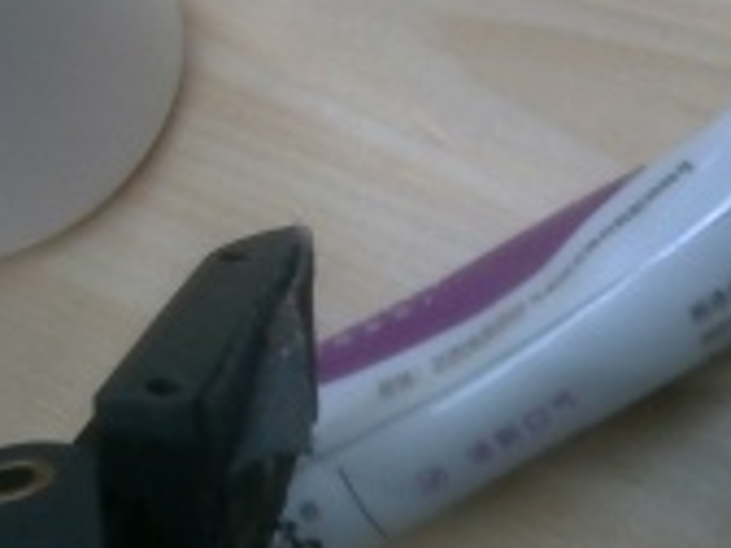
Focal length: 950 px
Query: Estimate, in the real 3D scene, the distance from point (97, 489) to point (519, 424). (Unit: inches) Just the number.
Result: 2.6
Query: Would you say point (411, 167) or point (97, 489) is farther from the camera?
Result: point (411, 167)
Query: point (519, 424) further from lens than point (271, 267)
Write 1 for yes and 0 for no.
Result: 1
